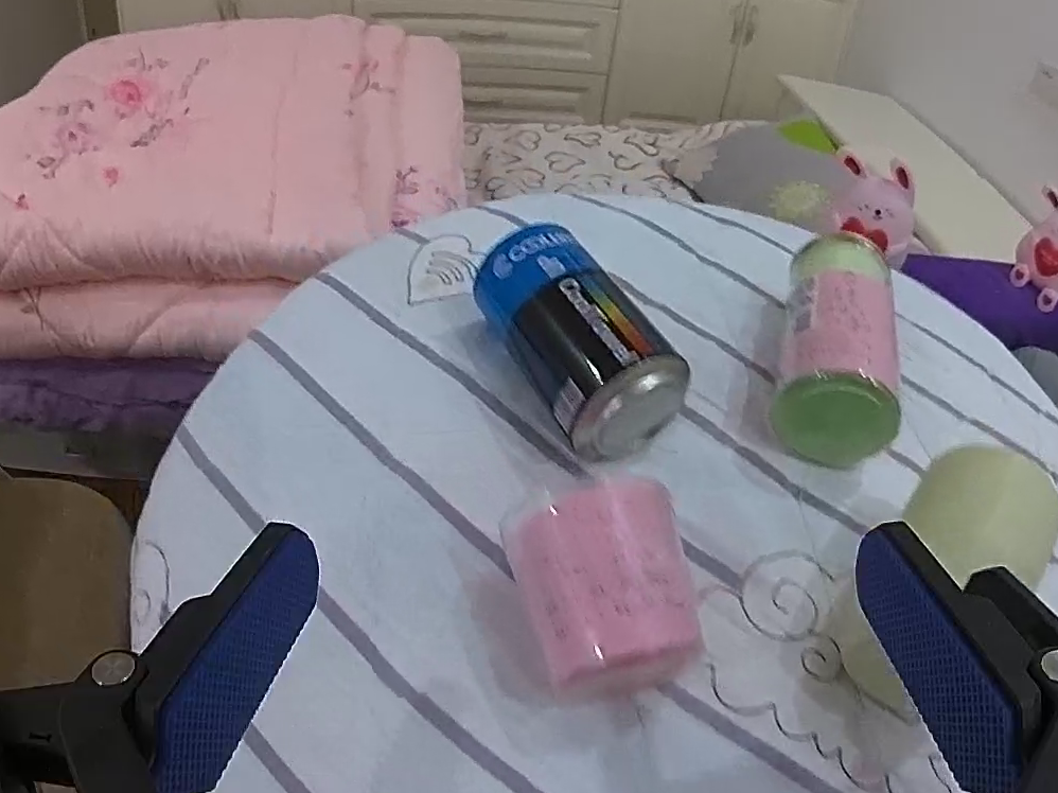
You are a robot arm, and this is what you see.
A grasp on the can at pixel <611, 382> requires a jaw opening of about 58 mm.
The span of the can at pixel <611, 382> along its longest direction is 121 mm.
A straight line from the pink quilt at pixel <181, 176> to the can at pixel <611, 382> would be 734 mm long.
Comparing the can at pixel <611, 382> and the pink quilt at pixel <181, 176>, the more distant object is the pink quilt.
